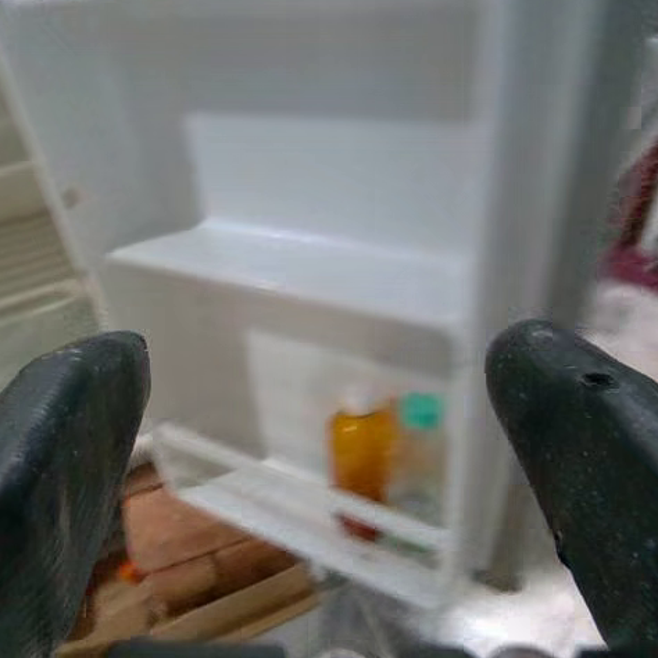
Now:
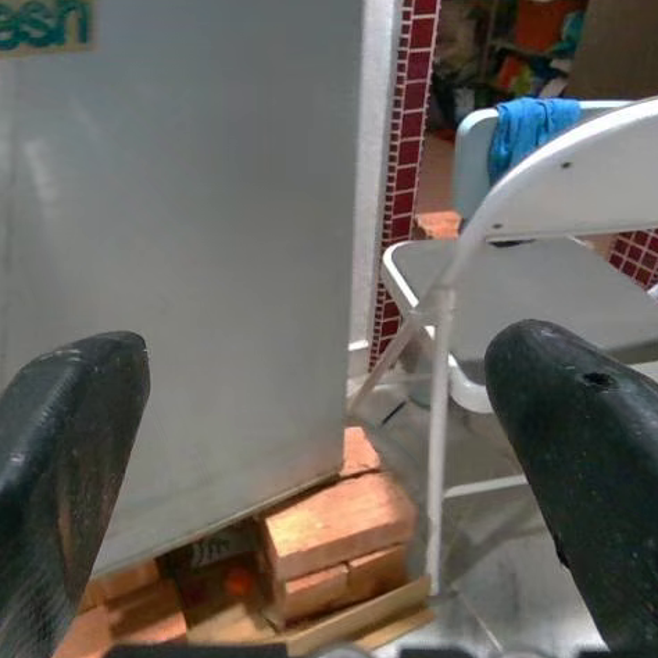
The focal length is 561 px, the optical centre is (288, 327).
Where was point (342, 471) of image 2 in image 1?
hidden
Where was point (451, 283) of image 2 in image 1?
hidden
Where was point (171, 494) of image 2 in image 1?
hidden
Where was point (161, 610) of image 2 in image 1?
hidden
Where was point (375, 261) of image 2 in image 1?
hidden
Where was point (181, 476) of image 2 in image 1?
hidden
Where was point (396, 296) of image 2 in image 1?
hidden
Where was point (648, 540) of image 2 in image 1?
on the gripper
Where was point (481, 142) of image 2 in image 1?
hidden
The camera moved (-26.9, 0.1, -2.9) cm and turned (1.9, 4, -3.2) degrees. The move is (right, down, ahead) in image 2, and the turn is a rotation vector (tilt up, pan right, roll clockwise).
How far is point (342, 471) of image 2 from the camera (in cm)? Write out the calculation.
In image 1: hidden, so can't triangulate
Depth by eye ≈ 87.1 cm
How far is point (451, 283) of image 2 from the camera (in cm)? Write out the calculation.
In image 1: hidden, so can't triangulate
Depth by eye ≈ 70.4 cm
